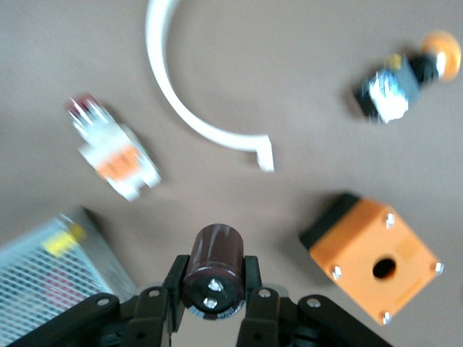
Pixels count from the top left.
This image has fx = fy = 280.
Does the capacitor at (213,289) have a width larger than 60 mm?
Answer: No.
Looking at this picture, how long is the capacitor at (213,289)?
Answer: 51 mm.
